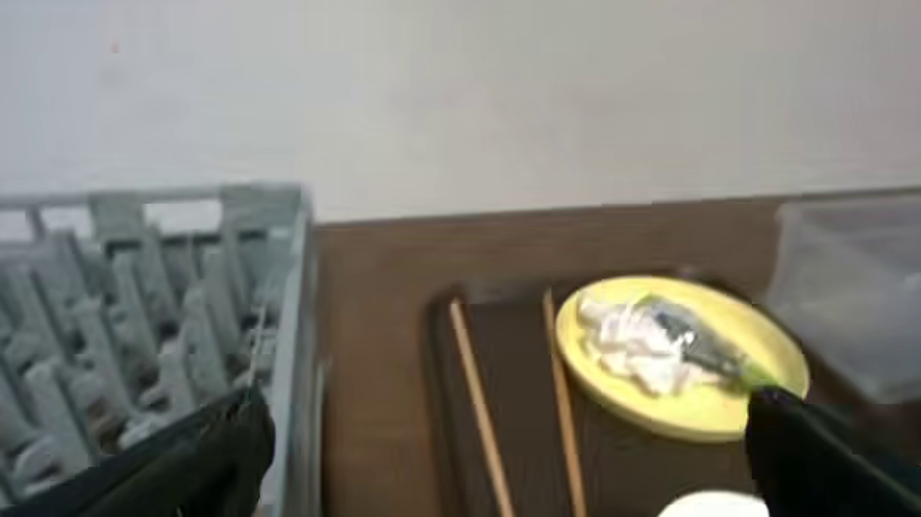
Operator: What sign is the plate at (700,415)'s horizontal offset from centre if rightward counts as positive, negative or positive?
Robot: Positive
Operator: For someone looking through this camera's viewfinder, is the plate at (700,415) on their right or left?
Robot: Right
